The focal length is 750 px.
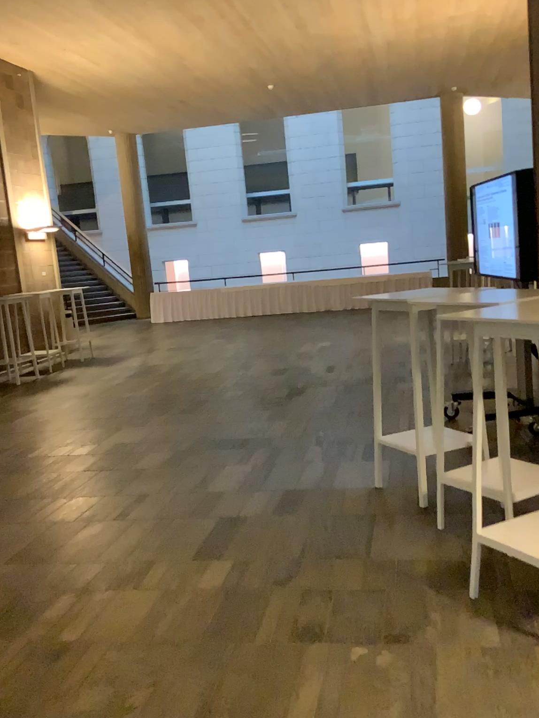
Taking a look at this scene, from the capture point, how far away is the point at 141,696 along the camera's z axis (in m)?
2.58

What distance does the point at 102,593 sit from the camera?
3416 mm

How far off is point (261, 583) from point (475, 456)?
1153 millimetres

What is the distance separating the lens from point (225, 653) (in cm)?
280

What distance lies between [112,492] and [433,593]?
2455 mm

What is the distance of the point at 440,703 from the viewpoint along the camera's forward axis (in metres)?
2.37

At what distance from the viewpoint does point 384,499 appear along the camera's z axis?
4.35 metres

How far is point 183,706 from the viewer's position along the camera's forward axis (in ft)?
8.18

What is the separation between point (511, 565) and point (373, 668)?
104 centimetres

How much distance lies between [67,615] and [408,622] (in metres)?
1.46

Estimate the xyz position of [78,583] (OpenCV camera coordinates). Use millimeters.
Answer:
(-907, 1065, 3554)

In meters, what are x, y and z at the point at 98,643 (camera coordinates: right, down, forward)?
(-0.67, 1.13, 2.97)

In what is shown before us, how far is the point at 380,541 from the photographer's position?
374 centimetres

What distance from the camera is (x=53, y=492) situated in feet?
16.3

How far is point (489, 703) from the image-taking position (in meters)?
2.35

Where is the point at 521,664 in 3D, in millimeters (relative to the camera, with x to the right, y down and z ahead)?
(866, 1051, 2546)
